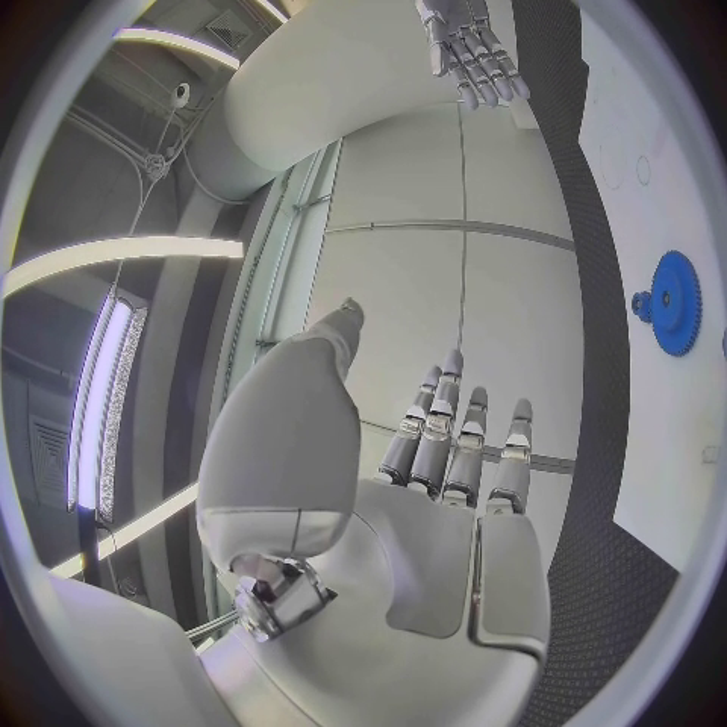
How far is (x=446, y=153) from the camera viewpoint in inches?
36.67

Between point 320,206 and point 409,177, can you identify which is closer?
point 409,177

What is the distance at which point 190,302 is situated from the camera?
1126 mm

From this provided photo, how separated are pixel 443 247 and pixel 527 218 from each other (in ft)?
1.565

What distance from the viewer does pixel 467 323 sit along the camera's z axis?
80.5cm

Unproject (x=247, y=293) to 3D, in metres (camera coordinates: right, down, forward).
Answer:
(-0.894, -0.437, 1.364)

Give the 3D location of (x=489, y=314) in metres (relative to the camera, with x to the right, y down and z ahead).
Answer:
(0.526, -0.175, 0.777)

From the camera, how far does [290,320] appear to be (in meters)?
1.473

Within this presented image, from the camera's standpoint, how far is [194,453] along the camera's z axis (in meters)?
1.058

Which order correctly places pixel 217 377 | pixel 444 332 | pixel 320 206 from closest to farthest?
pixel 444 332 → pixel 217 377 → pixel 320 206

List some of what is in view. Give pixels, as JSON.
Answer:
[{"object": "board", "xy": [667, 199]}, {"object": "gear", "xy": [667, 303]}]

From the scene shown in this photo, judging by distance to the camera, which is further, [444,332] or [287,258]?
[287,258]

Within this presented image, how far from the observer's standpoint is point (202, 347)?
1183 mm

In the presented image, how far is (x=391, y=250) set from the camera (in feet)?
3.193

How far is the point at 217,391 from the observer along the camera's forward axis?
111.6 centimetres

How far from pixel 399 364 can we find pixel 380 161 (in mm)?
1108

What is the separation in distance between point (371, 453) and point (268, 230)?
5.369 feet

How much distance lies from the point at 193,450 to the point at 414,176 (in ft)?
6.528
